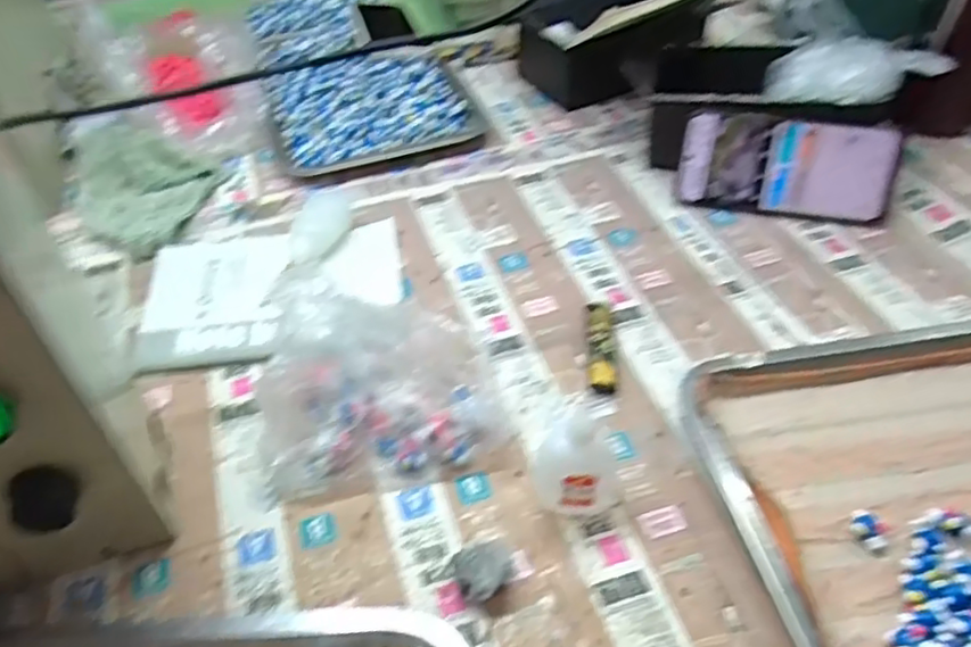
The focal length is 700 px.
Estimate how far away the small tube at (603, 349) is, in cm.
50.1
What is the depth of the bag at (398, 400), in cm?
43.6
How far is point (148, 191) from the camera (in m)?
0.641
